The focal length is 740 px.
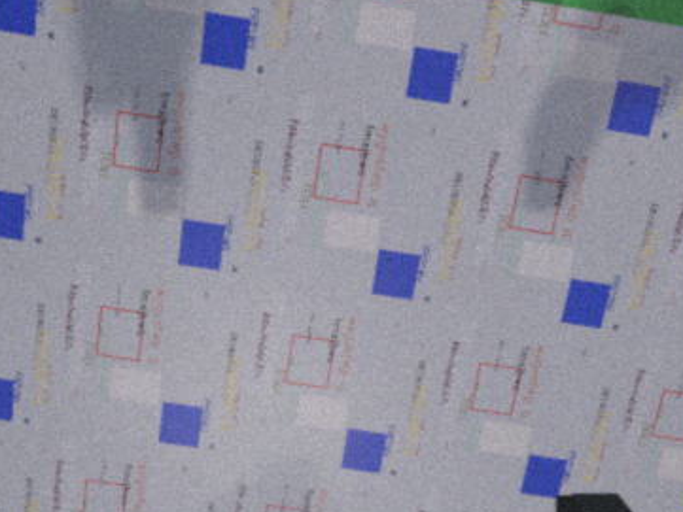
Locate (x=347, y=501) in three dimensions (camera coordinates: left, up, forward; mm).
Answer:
(-2, -75, 225)

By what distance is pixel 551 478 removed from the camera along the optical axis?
0.22m

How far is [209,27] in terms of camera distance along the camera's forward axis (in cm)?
19.5

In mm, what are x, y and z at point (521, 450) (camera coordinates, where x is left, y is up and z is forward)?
(-54, -59, 221)

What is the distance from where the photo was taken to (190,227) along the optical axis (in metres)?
0.21

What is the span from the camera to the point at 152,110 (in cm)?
20.0

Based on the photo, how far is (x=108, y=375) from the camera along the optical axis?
0.707ft

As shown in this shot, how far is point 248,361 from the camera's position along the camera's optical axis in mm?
215

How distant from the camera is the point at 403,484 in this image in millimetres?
224

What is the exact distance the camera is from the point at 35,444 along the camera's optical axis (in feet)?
0.72

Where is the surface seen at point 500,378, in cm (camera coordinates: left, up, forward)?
(-4.7, -3.6, 21.6)

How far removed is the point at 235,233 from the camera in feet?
0.68

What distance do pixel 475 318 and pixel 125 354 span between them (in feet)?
0.33

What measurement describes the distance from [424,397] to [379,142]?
0.249ft
